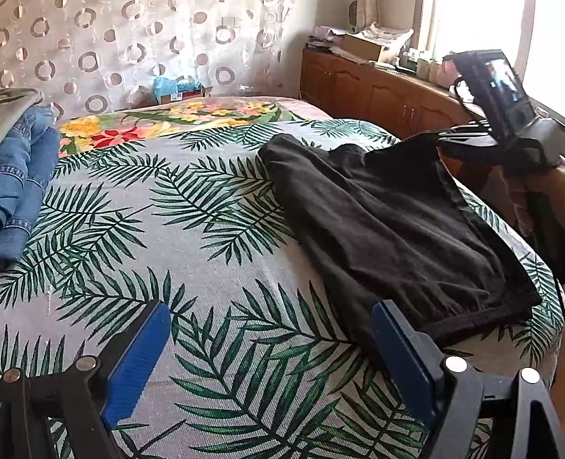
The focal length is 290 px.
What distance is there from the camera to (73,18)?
1072 mm

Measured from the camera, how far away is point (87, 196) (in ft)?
0.856

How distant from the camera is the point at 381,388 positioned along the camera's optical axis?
5.90 inches

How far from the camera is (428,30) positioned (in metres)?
1.438

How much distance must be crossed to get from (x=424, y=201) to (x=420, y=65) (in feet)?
5.585

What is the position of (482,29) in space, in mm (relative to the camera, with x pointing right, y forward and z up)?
(1231, 1137, 1208)

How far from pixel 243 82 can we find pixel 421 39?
1285mm

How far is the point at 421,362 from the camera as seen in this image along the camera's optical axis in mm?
71

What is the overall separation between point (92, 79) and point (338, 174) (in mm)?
1912

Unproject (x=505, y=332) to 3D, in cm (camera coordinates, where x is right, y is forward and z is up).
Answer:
(18.9, 18.2, -8.6)

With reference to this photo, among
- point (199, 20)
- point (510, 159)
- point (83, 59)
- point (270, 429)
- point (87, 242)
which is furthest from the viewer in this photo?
point (199, 20)

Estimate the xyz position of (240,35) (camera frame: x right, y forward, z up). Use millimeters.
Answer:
(-272, 1657, 1322)

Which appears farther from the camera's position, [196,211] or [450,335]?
[196,211]

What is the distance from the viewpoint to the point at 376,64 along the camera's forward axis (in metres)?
1.483

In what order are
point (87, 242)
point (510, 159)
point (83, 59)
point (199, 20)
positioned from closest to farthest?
point (510, 159) < point (87, 242) < point (83, 59) < point (199, 20)

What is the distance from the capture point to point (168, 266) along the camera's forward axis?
20.6 centimetres

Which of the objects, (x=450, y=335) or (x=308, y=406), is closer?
(x=308, y=406)

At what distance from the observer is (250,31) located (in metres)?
1.666

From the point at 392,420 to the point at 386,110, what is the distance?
1.656 meters

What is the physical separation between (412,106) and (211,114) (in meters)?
1.016

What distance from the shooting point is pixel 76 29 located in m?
1.130

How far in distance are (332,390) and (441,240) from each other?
0.170m

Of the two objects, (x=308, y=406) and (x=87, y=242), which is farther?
(x=87, y=242)
